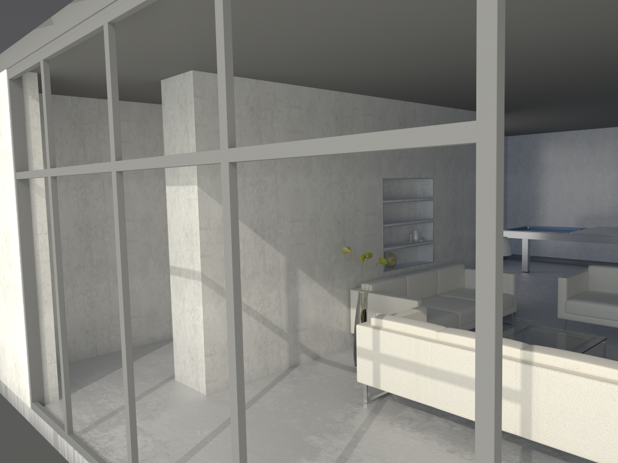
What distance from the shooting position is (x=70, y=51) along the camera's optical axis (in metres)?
3.36

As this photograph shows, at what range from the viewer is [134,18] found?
2.74 meters

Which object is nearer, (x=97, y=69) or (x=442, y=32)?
(x=442, y=32)

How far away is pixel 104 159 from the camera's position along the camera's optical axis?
5208 mm

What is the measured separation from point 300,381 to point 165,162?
272cm

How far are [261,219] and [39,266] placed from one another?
1734 mm

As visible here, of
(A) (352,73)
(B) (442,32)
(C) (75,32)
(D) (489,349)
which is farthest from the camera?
(A) (352,73)

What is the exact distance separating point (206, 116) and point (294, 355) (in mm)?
2232

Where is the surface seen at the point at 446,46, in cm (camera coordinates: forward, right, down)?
(345, 89, -120)

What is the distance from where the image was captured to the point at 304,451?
328 centimetres

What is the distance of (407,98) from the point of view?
5584 mm

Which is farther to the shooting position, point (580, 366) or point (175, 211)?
point (175, 211)

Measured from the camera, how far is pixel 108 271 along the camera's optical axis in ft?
17.4

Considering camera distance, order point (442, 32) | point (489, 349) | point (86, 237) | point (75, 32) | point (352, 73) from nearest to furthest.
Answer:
point (489, 349)
point (75, 32)
point (442, 32)
point (352, 73)
point (86, 237)

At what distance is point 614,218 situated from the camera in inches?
373

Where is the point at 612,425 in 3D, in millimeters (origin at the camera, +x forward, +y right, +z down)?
(2713, 1537, 987)

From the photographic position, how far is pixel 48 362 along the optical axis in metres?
4.10

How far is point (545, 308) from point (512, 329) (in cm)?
186

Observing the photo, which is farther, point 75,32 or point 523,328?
point 523,328

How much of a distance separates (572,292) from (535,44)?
319 cm

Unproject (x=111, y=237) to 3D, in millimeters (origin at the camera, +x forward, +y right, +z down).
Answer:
(5295, -1956, 57)

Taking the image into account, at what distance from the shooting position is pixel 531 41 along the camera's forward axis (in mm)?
3394

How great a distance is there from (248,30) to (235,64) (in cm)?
85
